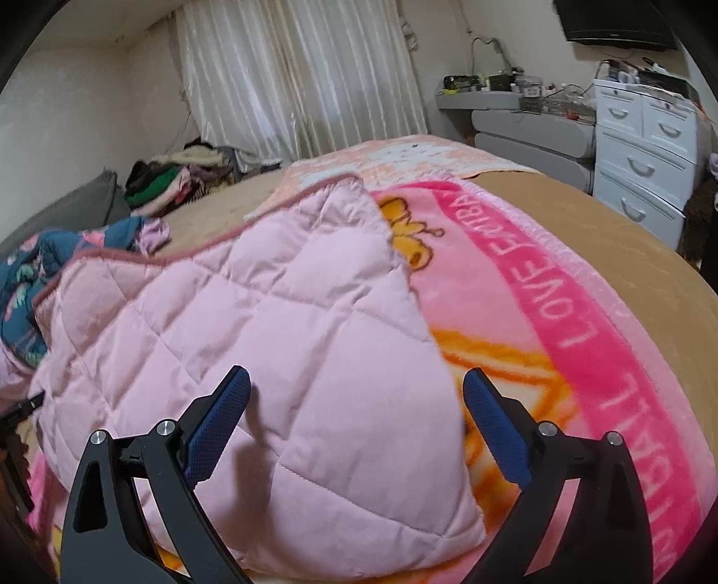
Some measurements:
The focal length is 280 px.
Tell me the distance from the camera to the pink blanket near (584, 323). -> 0.19 m.
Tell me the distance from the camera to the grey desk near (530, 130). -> 1.10 m.
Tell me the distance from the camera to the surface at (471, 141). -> 2.08 m.
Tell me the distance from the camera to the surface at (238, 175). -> 2.19 m.
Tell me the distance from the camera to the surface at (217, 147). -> 2.03 m.
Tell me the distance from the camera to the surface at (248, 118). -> 2.04 m.
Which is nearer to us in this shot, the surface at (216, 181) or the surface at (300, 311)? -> The surface at (300, 311).
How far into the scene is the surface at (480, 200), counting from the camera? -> 0.41 m.
